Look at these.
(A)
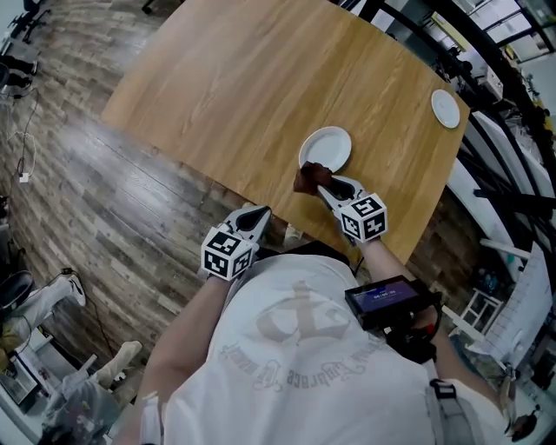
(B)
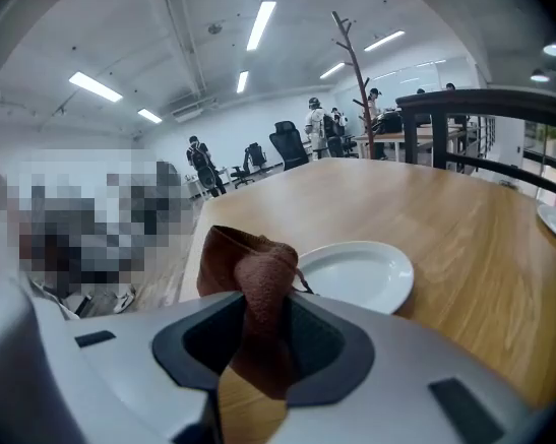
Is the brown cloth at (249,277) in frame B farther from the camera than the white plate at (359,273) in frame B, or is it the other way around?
I think the white plate.

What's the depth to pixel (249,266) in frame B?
I'd say 106 mm.

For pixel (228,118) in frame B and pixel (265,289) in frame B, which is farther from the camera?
Probably pixel (228,118) in frame B.

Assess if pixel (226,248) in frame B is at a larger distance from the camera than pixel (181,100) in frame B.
No

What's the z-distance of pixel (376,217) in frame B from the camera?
Around 278 mm.

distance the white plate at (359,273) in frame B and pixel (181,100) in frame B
5790 mm

